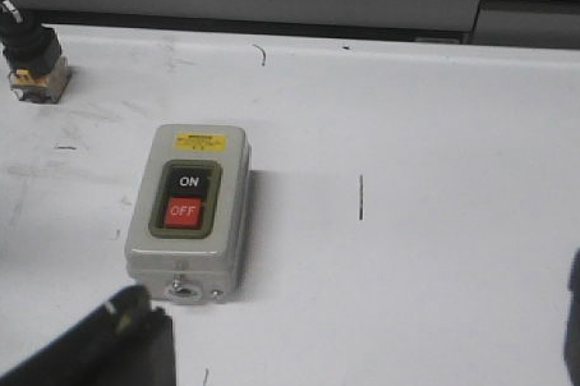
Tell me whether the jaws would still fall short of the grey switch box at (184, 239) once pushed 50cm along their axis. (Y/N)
N
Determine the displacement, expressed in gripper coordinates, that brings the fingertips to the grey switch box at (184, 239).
Left by 95mm, down by 91mm and forward by 202mm
